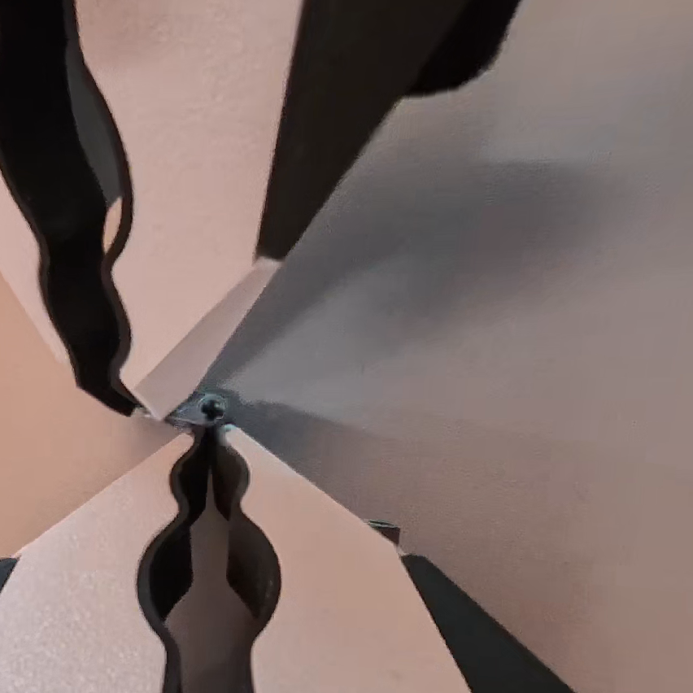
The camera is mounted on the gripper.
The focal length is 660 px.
Of the two, pixel [109, 618] and pixel [358, 298], the one nearest the camera is pixel [109, 618].
How much farther pixel [440, 503] is than pixel [313, 655] from the camera: 7.8 cm.
The 3D distance between pixel [440, 503] and pixel [313, 655] comes to 8.2 cm.
Pixel [82, 197] and pixel [614, 479] differ in depth, and the closer of them is pixel [82, 197].
The Euclidean distance from pixel [82, 197] to pixel [358, 298] measures 7.7 cm.
